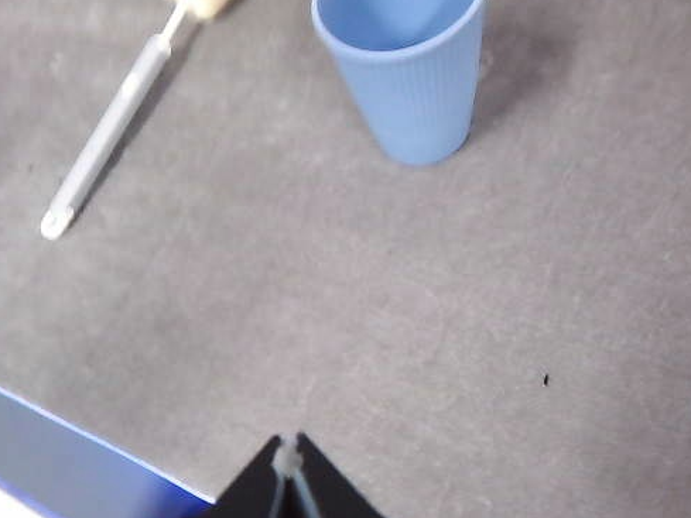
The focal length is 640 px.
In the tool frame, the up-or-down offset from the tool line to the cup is 82 mm up.
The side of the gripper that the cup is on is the right.
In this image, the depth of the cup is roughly 286 mm.
